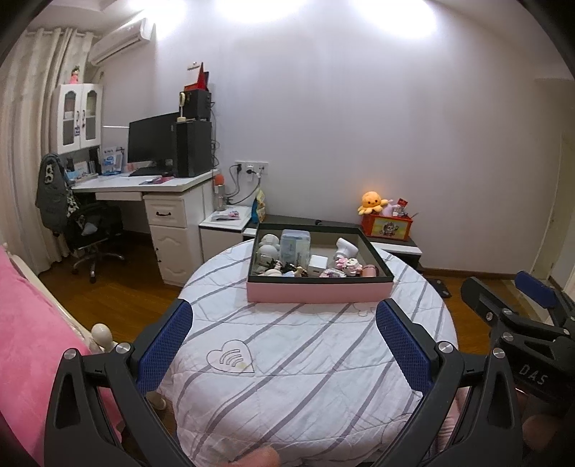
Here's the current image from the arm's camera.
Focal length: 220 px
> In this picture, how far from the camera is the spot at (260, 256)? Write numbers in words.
forty-nine centimetres
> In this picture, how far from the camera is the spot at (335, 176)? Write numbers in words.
one hundred forty-eight centimetres
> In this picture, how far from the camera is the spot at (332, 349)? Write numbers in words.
thirty centimetres
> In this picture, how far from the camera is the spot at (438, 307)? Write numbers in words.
thirty-seven centimetres
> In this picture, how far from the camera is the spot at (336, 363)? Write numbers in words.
twenty-seven centimetres
